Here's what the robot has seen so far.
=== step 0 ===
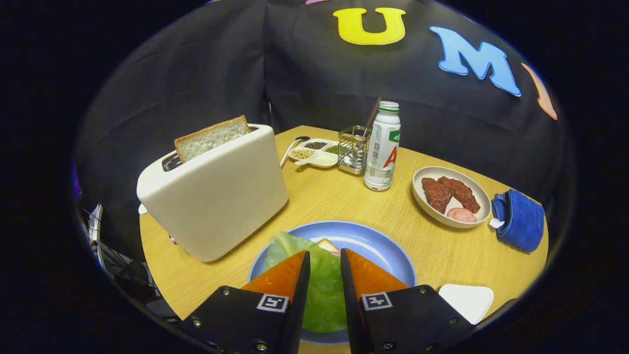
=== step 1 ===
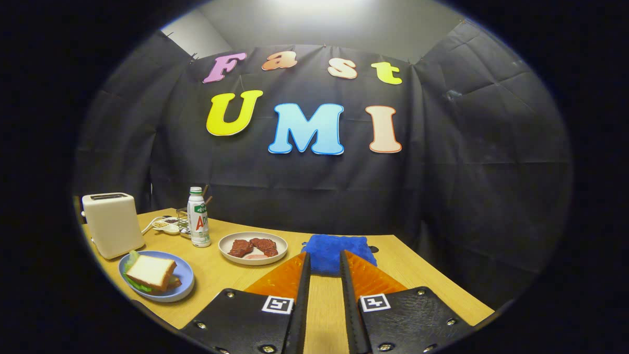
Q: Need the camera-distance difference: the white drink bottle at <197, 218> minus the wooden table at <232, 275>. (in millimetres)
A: 101mm.
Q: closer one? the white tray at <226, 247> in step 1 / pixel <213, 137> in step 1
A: The white tray at <226, 247> in step 1.
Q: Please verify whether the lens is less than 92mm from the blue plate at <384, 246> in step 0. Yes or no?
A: No.
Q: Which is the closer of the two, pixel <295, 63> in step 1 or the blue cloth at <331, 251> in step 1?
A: The blue cloth at <331, 251> in step 1.
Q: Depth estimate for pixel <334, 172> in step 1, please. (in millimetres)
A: 772mm.
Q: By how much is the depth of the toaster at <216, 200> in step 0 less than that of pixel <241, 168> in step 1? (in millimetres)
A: 572mm.
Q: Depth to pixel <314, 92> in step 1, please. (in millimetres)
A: 805mm.
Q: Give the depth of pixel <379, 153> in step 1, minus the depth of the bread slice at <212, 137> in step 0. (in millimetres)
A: 582mm.
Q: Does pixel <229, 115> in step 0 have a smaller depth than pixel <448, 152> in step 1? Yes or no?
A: No.
